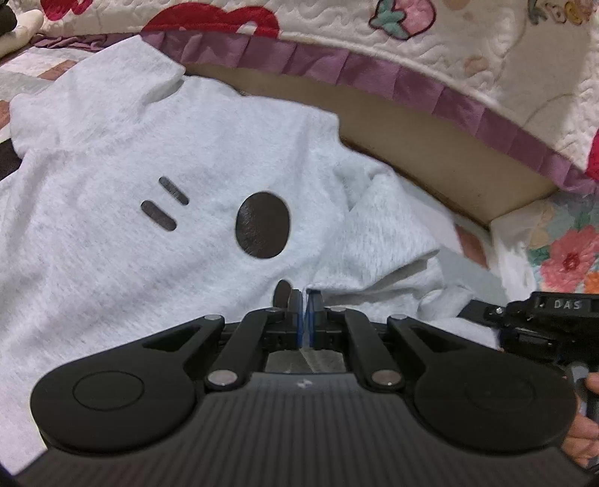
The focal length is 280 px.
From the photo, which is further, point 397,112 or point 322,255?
point 397,112

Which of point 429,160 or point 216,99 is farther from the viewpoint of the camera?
point 429,160

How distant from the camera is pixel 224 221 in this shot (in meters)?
0.179

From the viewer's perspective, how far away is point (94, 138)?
0.523 ft

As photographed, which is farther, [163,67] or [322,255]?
[163,67]

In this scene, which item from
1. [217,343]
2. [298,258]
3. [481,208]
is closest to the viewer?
[217,343]

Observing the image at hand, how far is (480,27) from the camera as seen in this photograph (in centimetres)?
21.6

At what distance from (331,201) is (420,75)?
20.2cm

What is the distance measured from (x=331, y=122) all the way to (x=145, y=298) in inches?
9.68

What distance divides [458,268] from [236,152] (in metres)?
0.278

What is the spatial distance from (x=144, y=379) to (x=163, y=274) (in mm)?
94

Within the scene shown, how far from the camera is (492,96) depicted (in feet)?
0.872

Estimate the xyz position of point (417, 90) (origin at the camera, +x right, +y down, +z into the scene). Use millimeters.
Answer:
(139, -176, 290)

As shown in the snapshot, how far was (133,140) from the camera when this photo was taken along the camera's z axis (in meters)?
0.176

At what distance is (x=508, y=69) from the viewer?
23.7cm

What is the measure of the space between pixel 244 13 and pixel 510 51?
0.337m

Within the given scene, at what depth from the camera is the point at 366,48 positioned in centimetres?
27.0

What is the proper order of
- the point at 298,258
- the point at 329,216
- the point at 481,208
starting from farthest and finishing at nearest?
the point at 481,208, the point at 329,216, the point at 298,258

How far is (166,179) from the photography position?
0.576ft

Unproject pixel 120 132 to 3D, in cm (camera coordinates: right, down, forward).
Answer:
(-14.6, -8.0, 17.6)

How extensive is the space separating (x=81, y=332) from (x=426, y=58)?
40.0 cm

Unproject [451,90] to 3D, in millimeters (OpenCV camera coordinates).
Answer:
(183, -178, 277)

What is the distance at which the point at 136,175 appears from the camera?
0.539 ft
